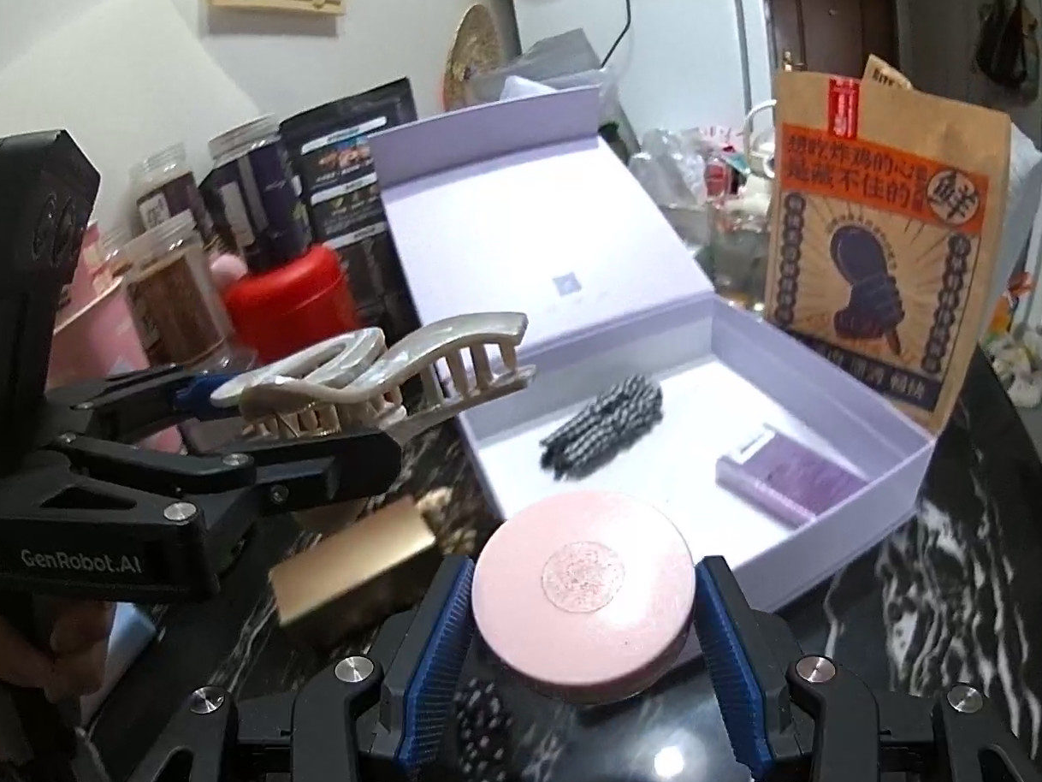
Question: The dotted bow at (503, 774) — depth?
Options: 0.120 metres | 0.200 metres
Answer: 0.200 metres

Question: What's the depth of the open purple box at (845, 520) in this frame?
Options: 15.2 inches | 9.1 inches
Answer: 9.1 inches

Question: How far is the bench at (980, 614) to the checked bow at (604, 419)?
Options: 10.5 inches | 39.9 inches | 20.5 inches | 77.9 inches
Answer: 10.5 inches

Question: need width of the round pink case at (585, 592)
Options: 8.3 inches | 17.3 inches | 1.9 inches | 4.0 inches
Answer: 1.9 inches

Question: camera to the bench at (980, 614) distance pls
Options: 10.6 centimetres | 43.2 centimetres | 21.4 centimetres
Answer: 21.4 centimetres

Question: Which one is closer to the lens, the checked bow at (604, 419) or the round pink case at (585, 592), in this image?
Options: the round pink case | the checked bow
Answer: the round pink case

